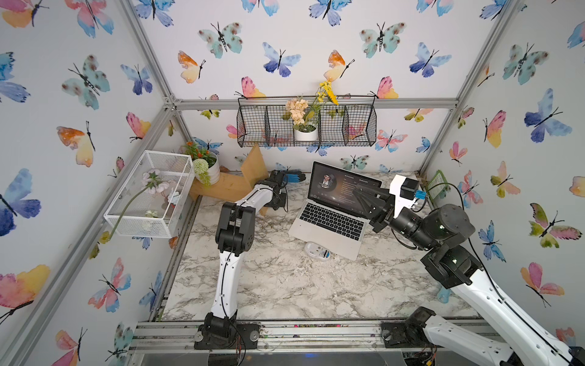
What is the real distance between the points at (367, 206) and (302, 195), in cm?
61.5
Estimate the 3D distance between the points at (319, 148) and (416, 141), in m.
0.47
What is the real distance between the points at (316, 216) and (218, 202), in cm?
47.3
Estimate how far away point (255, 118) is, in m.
0.98
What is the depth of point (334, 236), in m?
0.99
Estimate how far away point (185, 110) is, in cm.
98.3
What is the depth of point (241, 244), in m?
0.63
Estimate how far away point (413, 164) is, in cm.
122.3
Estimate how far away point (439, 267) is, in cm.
46.2
